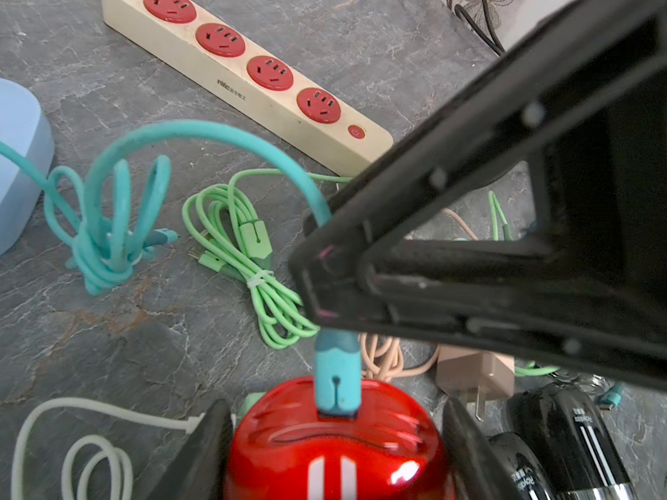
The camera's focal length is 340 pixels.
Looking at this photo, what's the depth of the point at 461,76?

0.450 m.

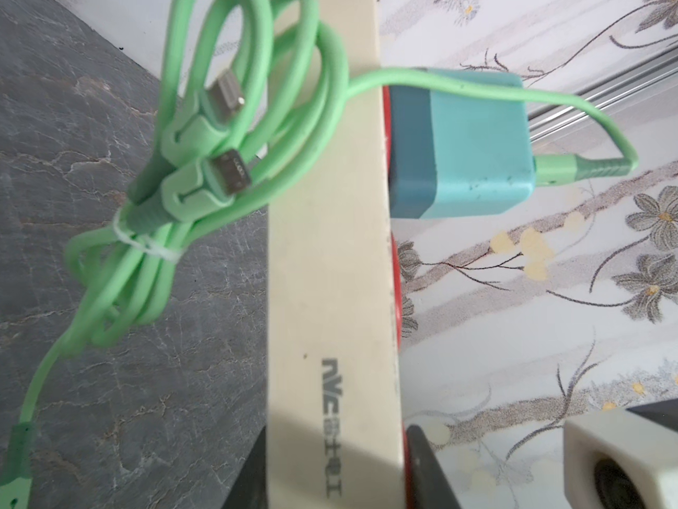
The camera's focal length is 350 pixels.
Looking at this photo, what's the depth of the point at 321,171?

0.077 m.

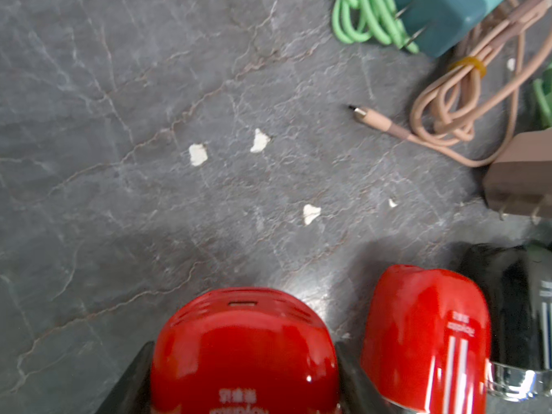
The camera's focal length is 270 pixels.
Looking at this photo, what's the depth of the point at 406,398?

0.114 m.

